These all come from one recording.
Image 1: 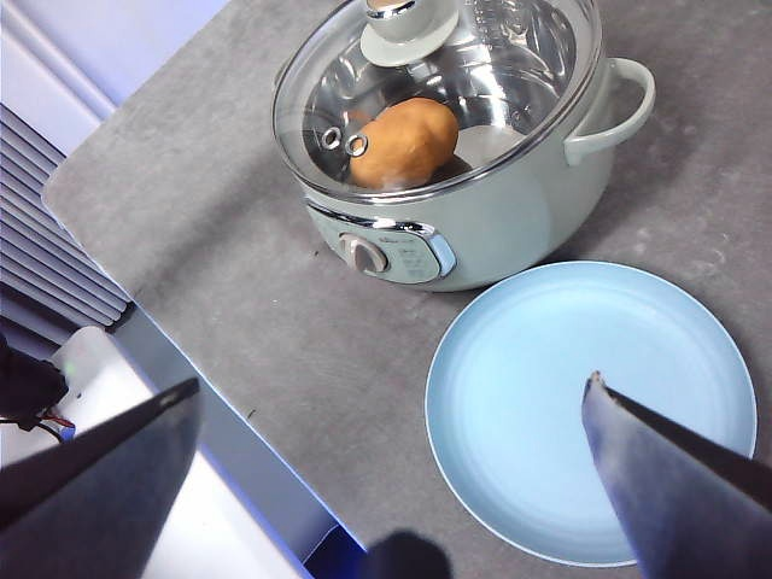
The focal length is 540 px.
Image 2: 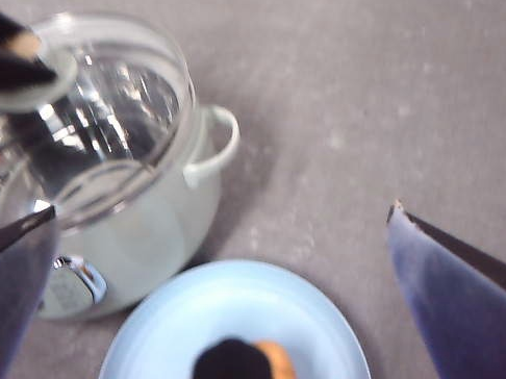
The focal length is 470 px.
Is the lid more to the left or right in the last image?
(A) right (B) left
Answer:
B
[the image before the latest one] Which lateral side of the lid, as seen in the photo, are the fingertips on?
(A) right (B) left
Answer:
B
